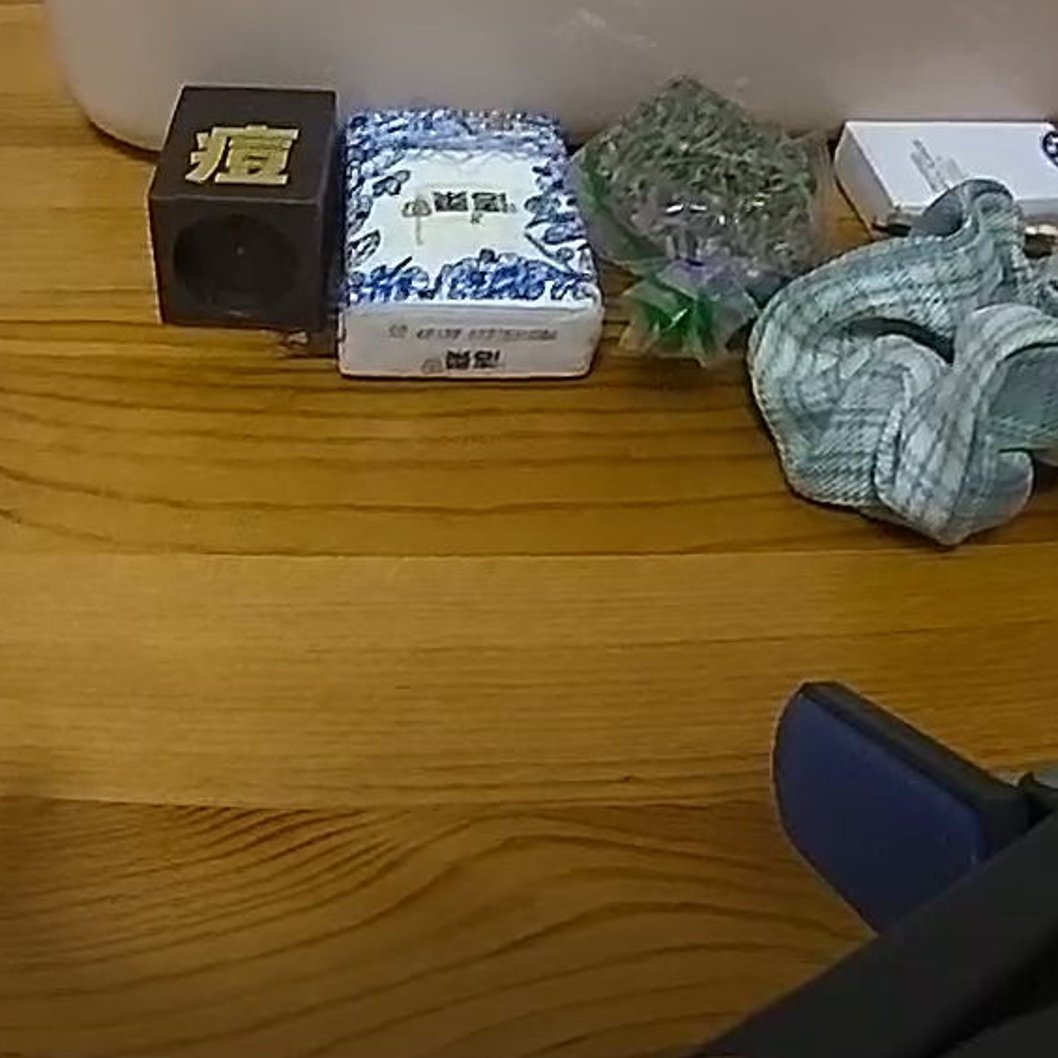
(1) Approaching the black cube located at (248, 231) to sweep it over to the blue-and-white packet located at (467, 268): come at it from the left or right, in camera terms?
Solution: Left.
(2) From the camera's view, does putting your hand on the right side of the blue-and-white packet located at (467, 268) and pushing move the blue-and-white packet located at (467, 268) toward the black cube located at (248, 231)?
Solution: Yes.
